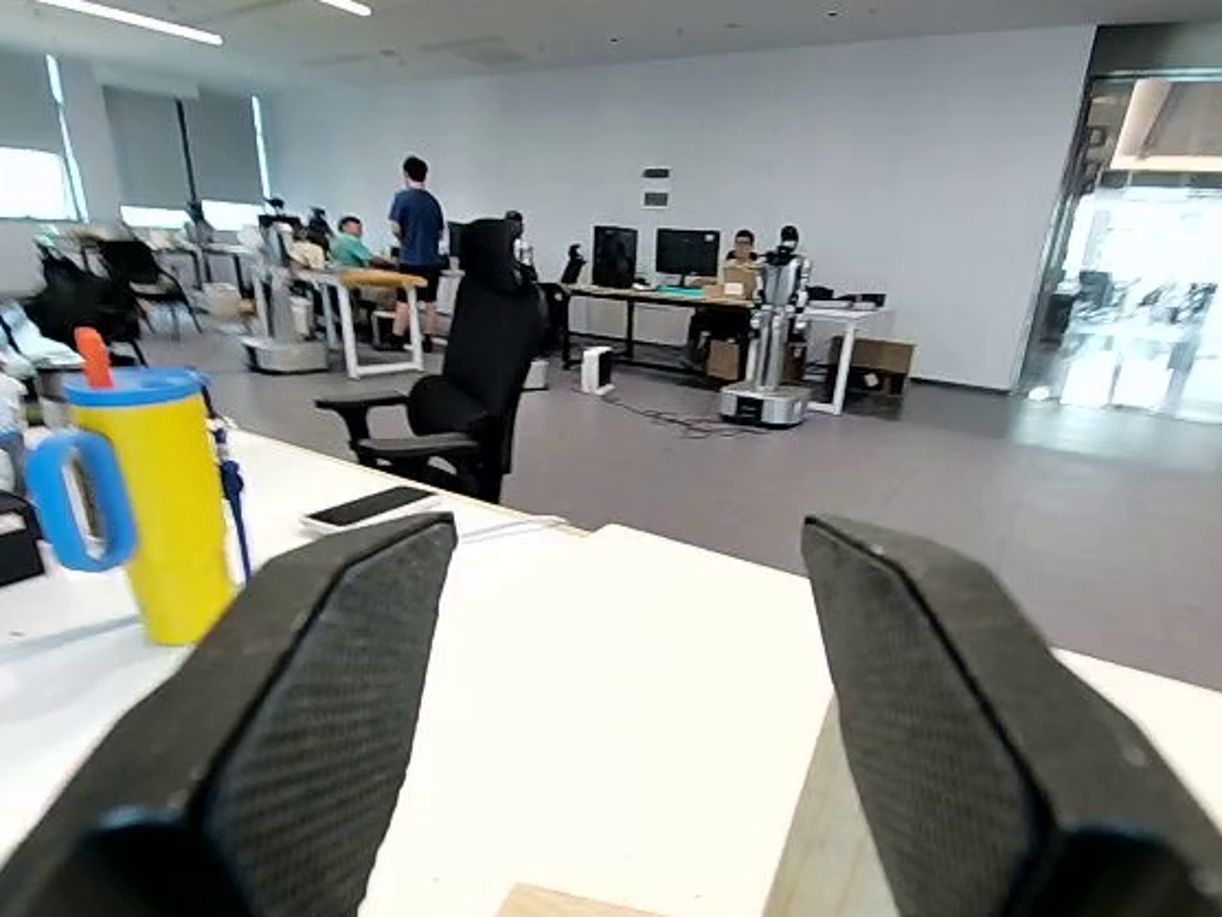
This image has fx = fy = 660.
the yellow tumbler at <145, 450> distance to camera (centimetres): 43.9
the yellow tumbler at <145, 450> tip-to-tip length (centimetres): 17.9
